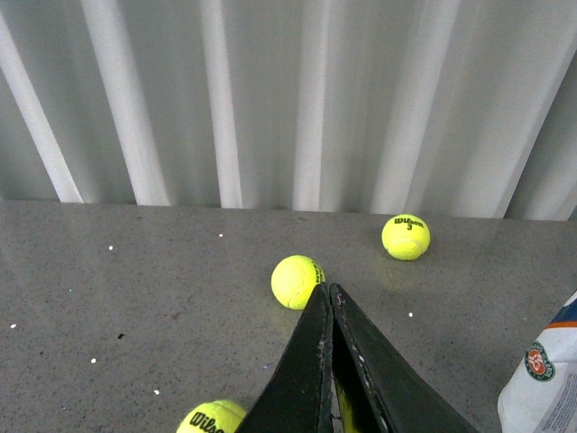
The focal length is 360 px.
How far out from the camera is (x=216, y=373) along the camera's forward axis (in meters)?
0.38

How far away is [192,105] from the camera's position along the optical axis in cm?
56.3

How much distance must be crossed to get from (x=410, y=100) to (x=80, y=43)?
0.49 metres

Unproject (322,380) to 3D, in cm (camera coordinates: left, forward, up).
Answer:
(-0.6, 6.5, -2.9)

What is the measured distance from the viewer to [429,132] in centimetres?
56.4

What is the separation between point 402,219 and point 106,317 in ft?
1.38

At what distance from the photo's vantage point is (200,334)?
1.384 ft

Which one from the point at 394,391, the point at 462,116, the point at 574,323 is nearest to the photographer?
the point at 394,391

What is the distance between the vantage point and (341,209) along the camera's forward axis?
660mm

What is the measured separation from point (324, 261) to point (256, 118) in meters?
0.25

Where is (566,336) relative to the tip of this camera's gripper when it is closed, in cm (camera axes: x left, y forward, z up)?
(-19.1, 15.4, -6.1)

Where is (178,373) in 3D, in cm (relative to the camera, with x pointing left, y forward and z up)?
(11.6, 37.9, -16.1)

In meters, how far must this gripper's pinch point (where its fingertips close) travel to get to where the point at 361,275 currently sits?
0.43

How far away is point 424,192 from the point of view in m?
0.64

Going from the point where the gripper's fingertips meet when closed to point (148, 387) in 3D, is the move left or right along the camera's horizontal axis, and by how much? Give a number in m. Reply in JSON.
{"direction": "left", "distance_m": 0.152}

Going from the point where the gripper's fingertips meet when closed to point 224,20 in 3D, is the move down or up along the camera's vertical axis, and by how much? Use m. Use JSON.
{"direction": "up", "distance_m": 0.286}

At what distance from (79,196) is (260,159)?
0.33 meters

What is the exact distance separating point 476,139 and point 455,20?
192 millimetres

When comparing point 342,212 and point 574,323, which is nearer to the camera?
point 574,323

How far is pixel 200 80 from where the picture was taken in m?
0.53

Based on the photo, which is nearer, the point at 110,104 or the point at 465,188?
the point at 110,104

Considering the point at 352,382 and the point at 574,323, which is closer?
the point at 352,382

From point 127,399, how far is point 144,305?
125mm

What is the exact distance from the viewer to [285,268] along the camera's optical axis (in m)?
0.44

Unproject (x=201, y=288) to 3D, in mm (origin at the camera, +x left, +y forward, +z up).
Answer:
(117, 484, -89)

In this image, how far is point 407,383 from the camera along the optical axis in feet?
0.21

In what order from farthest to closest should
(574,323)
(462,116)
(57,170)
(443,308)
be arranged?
1. (57,170)
2. (462,116)
3. (443,308)
4. (574,323)
